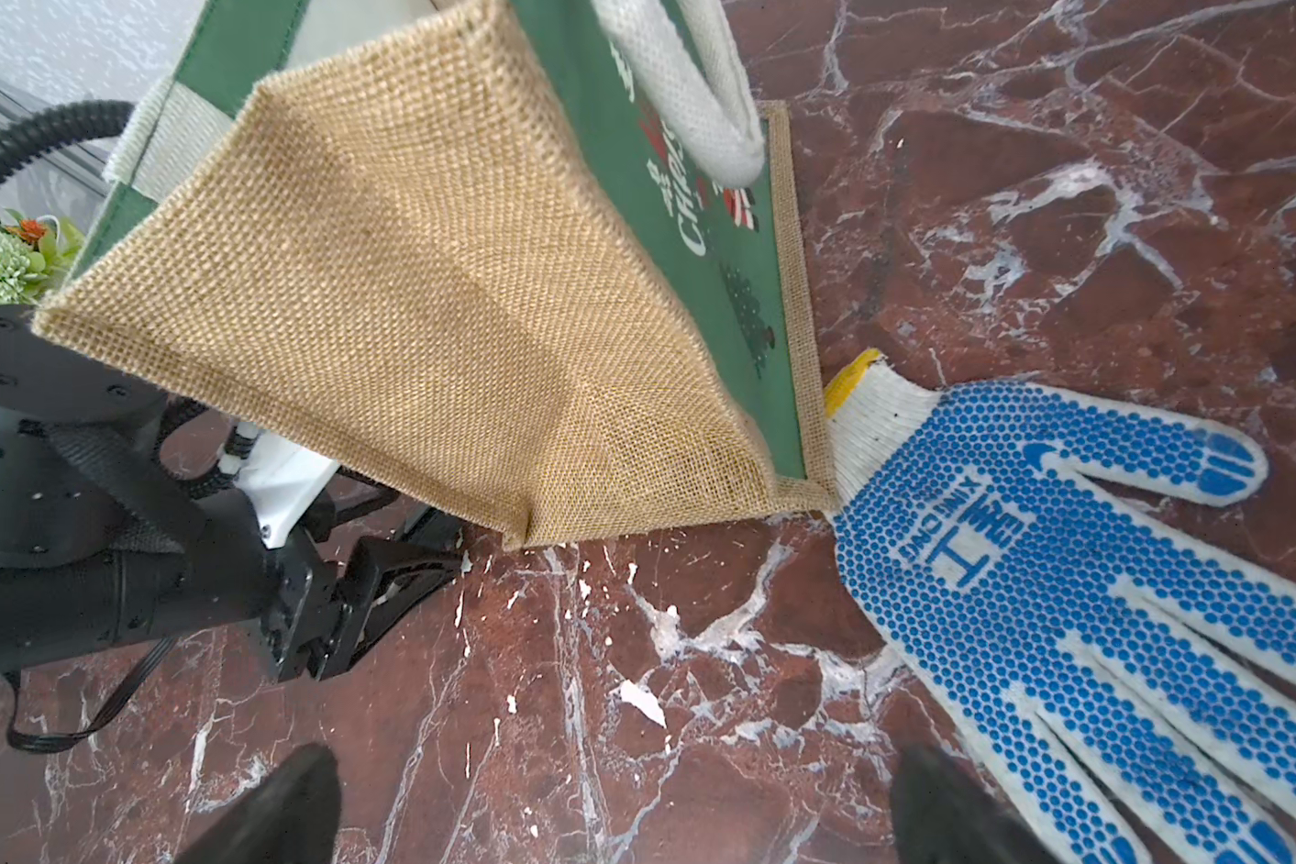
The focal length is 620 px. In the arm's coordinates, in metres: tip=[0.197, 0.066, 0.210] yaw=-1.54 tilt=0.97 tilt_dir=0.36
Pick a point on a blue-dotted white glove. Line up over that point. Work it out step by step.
Blue-dotted white glove: pixel (1055, 611)
Where the gripper would land: (816, 745)
Gap right in the picture ≈ 0.096 m
Gap up in the picture ≈ 0.046 m
Picture right, in the arm's axes = (cos(yaw), sin(yaw)) = (cos(-1.54), sin(-1.54)) = (0.031, -1.000)
Picture up, in the arm's axes = (-sin(yaw), cos(yaw)) = (1.000, 0.031)
Move = gap right × picture right + gap up × picture up = 0.096 × (0.031, -1.000) + 0.046 × (1.000, 0.031) = (0.049, -0.095) m
New position = tip + move = (0.197, 0.066) + (0.049, -0.095) = (0.246, -0.029) m
Length of the move = √(0.049² + (-0.095)²) = 0.107 m
Lined up before the move (within 0.02 m)? 0.107 ≥ 0.02, so no
